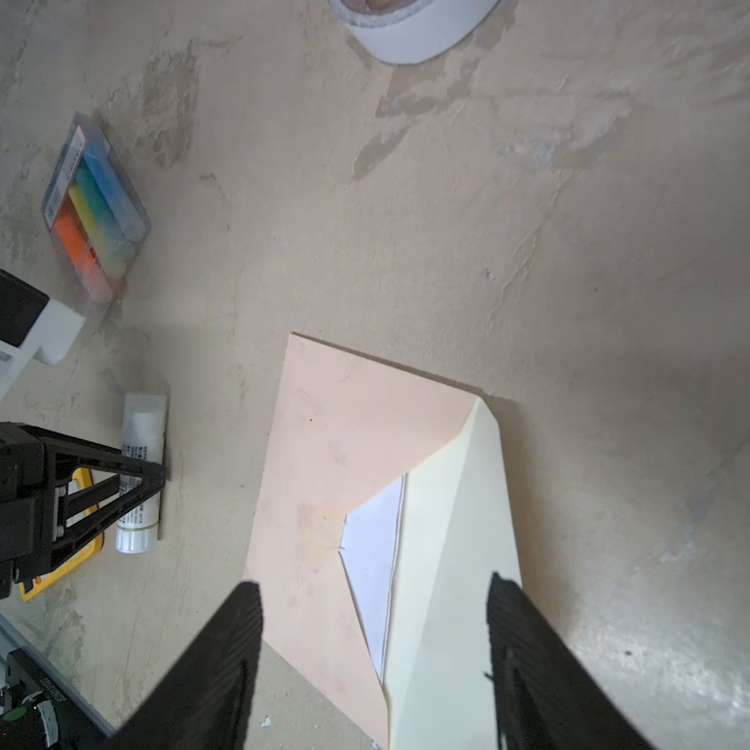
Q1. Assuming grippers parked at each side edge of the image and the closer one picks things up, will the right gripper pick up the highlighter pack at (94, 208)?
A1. no

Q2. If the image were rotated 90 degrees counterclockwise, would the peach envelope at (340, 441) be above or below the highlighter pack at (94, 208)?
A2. above

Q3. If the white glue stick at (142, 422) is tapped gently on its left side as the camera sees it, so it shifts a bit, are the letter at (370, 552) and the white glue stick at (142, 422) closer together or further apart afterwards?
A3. closer together

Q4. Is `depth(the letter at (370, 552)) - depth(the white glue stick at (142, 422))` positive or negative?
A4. negative

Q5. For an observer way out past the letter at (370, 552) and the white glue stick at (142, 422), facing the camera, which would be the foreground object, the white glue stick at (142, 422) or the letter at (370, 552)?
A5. the white glue stick

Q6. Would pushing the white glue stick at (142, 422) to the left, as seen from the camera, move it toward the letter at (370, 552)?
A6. no

